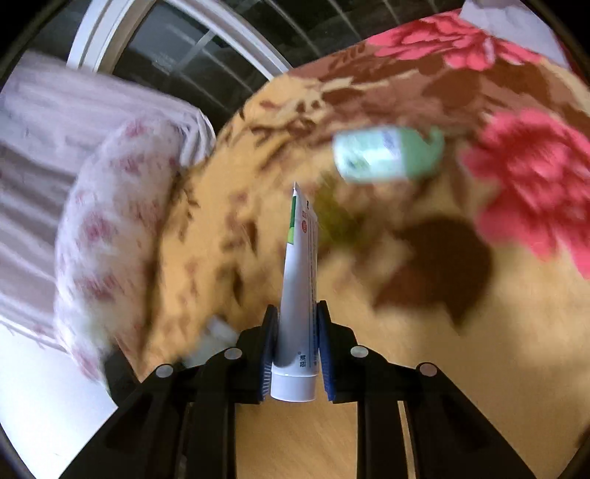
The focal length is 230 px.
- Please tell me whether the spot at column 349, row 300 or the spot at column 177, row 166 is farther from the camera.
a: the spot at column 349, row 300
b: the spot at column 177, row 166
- b
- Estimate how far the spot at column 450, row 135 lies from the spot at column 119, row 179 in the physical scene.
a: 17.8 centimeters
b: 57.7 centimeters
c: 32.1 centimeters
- b
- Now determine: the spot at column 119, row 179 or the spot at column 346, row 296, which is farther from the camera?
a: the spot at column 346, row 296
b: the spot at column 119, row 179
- b
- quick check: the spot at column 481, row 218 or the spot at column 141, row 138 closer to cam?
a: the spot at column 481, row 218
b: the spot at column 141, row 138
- a
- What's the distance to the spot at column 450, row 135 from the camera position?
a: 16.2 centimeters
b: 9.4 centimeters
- a
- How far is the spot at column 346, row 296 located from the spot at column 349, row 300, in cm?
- 0.4 centimeters
